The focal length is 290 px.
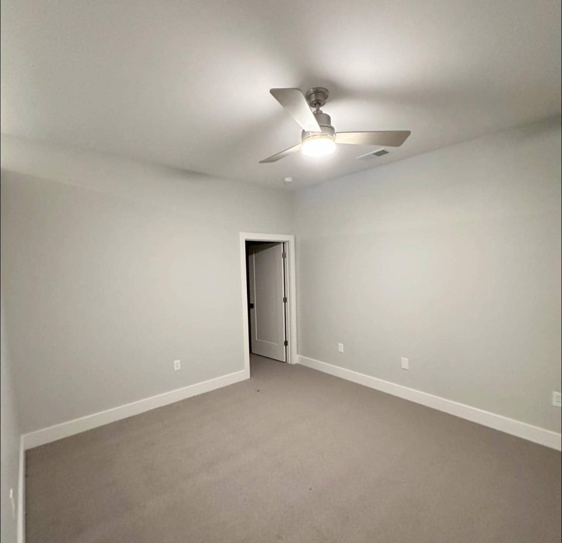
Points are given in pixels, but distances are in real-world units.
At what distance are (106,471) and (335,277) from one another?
3.00 metres

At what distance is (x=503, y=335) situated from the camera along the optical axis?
2.51 metres

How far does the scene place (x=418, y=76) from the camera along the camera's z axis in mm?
1702

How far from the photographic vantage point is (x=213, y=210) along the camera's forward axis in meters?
3.54

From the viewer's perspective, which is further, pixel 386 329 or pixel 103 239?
pixel 386 329

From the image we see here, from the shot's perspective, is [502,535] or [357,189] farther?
[357,189]

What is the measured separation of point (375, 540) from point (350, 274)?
2576 millimetres

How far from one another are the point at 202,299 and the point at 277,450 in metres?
1.82

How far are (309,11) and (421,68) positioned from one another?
76 centimetres

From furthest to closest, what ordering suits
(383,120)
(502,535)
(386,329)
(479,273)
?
(386,329) > (479,273) > (383,120) > (502,535)

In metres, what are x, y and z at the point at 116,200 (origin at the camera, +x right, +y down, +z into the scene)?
(-1.62, -0.70, 2.86)

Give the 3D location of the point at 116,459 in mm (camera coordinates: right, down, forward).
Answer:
(-1299, 1484, 2283)

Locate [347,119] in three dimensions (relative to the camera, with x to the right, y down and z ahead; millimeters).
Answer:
(505, -1155, 2205)

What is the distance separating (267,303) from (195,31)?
3.76 metres

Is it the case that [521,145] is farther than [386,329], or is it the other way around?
[386,329]

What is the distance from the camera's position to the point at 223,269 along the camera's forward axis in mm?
3660

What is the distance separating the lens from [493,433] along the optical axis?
251cm

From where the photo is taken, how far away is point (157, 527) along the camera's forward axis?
167 centimetres

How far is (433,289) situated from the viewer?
9.64 feet

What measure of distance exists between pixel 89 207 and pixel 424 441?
11.9ft

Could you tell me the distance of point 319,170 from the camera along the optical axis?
3412 mm

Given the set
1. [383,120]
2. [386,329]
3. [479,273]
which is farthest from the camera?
[386,329]

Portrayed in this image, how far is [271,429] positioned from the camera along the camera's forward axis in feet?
8.71
